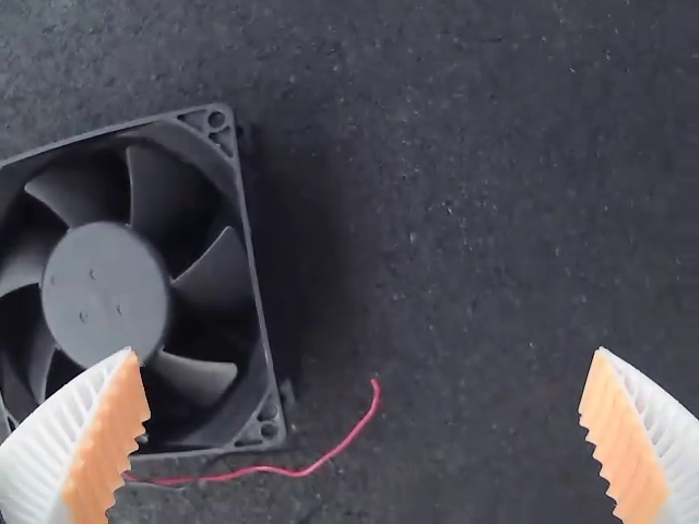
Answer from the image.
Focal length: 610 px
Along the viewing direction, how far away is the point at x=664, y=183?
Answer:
~184 millimeters
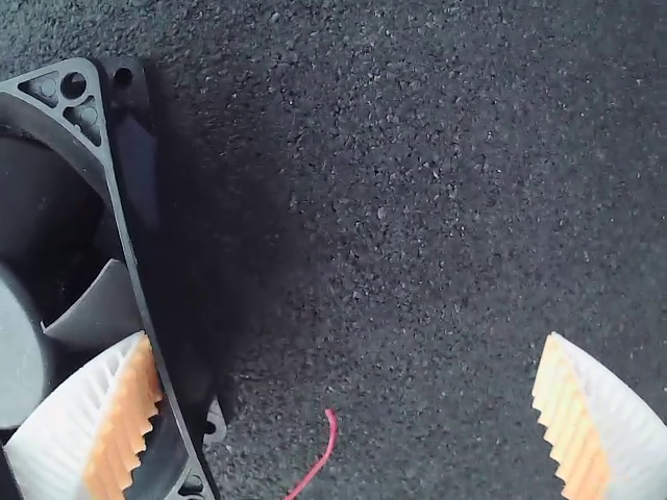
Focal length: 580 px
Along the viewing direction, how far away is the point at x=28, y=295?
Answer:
~91 millimeters
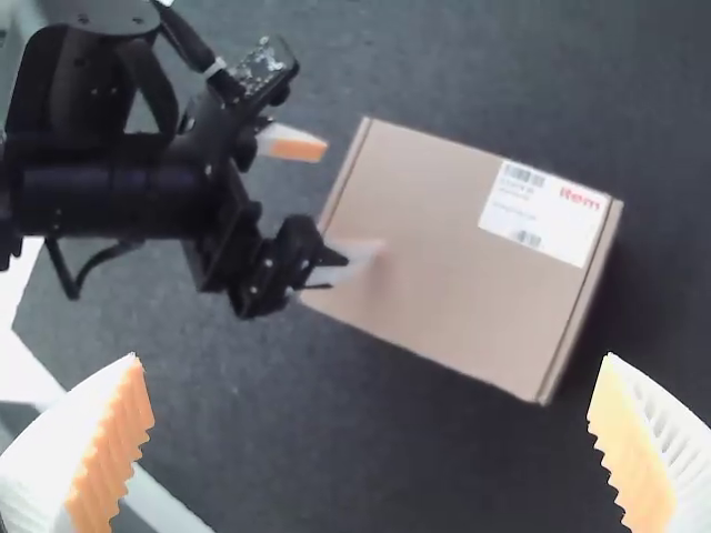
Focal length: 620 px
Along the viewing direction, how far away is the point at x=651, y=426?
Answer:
~103 millimeters
